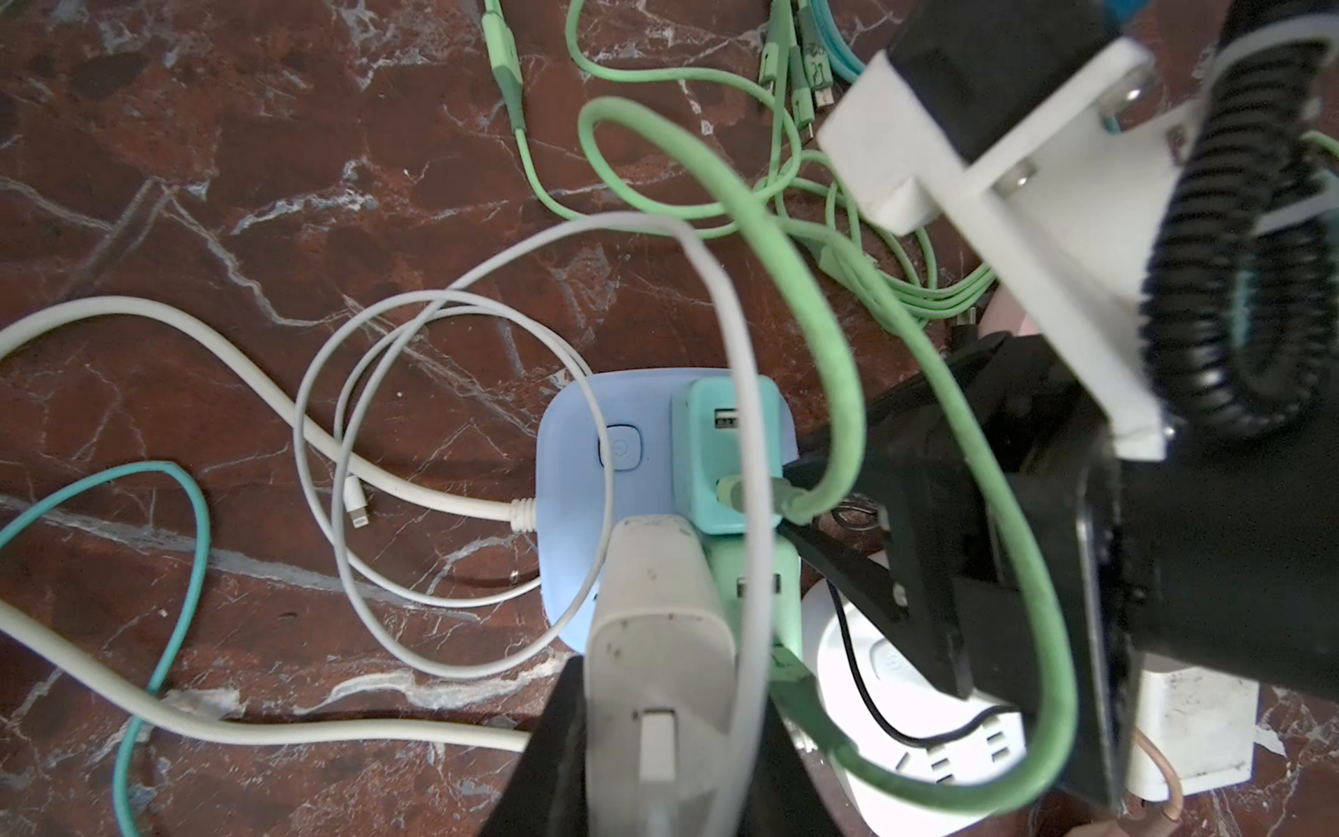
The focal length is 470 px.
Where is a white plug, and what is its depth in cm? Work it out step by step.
Location: (356, 501)
Edge pixels: (347, 475), (364, 526)
Apparent span = sqrt((364 - 347)**2 + (526 - 475)**2) = 54 px
Real span ~ 2.0 cm
Distance from the camera = focal length * real span / apparent span = 470 * 2.0 / 54 = 17.4 cm
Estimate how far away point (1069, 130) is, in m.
0.09
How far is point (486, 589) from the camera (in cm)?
19.5
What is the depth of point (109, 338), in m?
0.18
